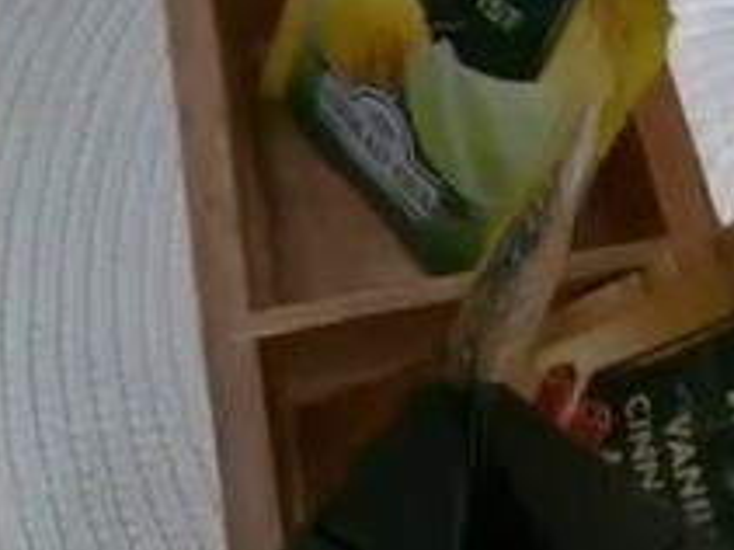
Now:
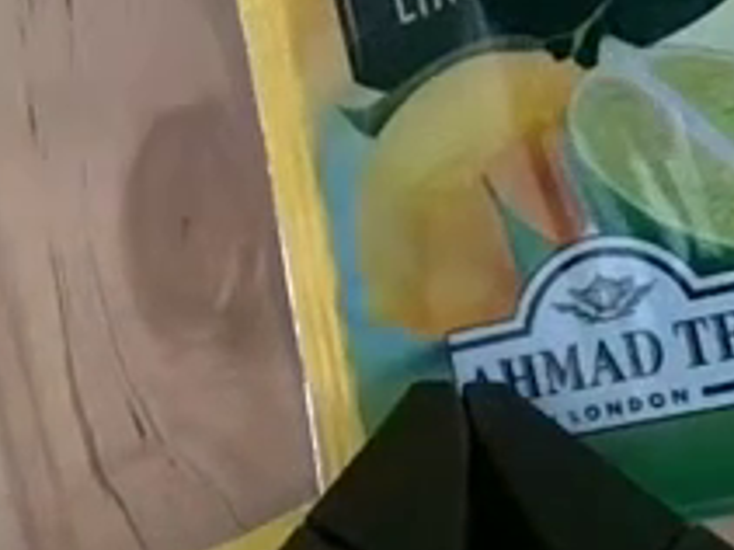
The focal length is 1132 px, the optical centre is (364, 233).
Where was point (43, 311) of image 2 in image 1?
out of view
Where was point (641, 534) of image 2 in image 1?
on the gripper
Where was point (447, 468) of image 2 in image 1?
on the gripper
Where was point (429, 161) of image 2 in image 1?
out of view
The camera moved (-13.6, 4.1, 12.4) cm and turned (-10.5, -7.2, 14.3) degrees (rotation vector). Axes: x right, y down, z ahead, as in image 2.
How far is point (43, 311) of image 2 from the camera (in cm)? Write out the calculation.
Match in image 1: out of view, so can't triangulate
Estimated depth ≈ 13.1 cm
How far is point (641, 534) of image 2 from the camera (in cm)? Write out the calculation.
Match in image 1: it moves with the camera, so can't triangulate
Estimated depth ≈ 7.2 cm
